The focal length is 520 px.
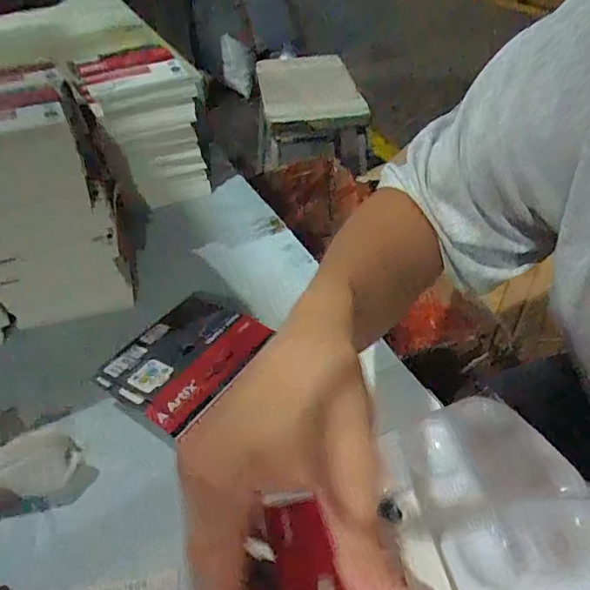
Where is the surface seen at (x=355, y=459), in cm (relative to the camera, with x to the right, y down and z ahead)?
(2.1, 5.8, 18.4)

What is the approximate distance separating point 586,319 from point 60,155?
0.380 metres

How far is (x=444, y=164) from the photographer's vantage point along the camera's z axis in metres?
0.315

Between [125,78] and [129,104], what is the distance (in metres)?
0.024

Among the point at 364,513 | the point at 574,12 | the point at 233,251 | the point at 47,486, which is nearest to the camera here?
the point at 364,513

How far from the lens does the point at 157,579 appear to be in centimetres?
29.8

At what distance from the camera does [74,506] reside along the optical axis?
13.03 inches

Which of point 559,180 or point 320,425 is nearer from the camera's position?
point 320,425

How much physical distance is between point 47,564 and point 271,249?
32.3 centimetres

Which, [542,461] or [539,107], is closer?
[539,107]

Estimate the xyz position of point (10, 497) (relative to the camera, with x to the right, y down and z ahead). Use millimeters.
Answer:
(-179, 127, 326)

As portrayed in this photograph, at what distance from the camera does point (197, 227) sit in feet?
1.869

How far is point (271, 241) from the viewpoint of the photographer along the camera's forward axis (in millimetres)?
533

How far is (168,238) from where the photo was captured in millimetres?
531

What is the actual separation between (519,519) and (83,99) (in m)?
0.498

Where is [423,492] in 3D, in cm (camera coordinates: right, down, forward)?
(6.5, 10.1, 26.4)

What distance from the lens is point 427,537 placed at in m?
0.203

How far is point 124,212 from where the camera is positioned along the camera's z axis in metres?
0.531

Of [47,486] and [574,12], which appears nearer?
[574,12]

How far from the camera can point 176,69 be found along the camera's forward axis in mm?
525

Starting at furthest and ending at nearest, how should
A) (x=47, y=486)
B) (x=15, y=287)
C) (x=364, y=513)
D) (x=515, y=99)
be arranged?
(x=15, y=287)
(x=47, y=486)
(x=515, y=99)
(x=364, y=513)

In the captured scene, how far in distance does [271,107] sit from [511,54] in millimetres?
956

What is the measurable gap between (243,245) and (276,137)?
61.8cm
